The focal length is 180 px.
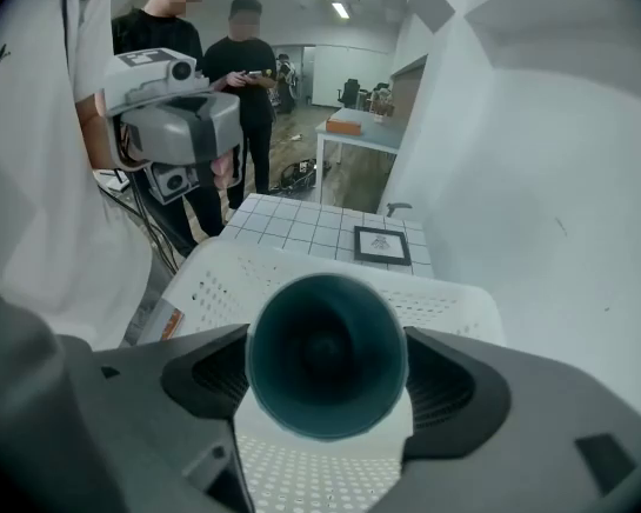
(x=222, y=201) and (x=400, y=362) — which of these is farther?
(x=222, y=201)

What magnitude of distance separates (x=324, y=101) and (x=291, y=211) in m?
6.521

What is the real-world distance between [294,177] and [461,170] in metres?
1.627

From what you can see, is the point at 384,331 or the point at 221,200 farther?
the point at 221,200

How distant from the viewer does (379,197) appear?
1.978 meters

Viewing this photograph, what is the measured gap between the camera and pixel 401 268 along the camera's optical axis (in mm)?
426

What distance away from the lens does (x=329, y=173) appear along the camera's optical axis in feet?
7.244

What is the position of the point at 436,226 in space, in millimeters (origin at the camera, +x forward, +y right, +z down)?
(713, 541, -131)

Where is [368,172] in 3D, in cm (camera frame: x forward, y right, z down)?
(234.2, 70.5, -123.1)

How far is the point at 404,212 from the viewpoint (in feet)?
2.985

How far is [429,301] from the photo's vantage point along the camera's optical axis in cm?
19.4

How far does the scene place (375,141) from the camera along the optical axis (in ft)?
3.486

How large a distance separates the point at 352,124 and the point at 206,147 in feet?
4.237

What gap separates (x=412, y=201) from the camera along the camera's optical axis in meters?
0.841

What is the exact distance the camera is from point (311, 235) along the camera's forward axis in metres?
0.477

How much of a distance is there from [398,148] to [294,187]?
1127 millimetres

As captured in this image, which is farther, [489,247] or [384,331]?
[489,247]

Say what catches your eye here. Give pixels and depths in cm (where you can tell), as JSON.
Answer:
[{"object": "white basket", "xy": [455, 300], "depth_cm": 18.3}, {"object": "dark cup", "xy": [326, 355]}]
